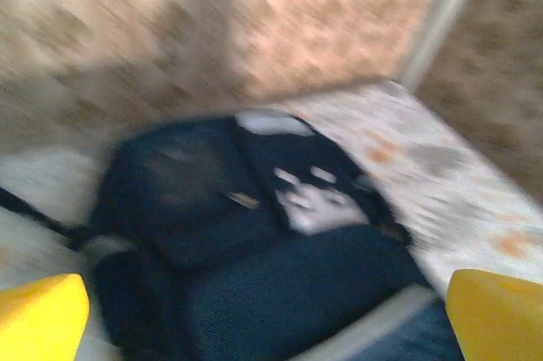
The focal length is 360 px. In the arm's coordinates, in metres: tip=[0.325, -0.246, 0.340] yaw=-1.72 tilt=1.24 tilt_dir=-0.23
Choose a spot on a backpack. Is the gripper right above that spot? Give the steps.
Backpack: pixel (257, 249)
Where the gripper would land: below the picture
Offset right in the picture ≈ 0.039 m
Offset up in the picture ≈ 0.136 m
Picture right, in the arm's axes = (cos(yaw), sin(yaw)) = (cos(-1.72), sin(-1.72)) = (-0.149, -0.989)
Picture up, in the arm's axes = (-sin(yaw), cos(yaw)) = (0.989, -0.149)
Move = offset right × picture right + offset up × picture up = 0.039 × (-0.149, -0.989) + 0.136 × (0.989, -0.149) = (0.129, -0.059) m
Target = tip + move = (0.325, -0.246) + (0.129, -0.059) = (0.454, -0.305) m
Length of the move = √(0.129² + (-0.059)²) = 0.142 m
Lined up (within 0.02 m)? 0.142 ≥ 0.02, so no
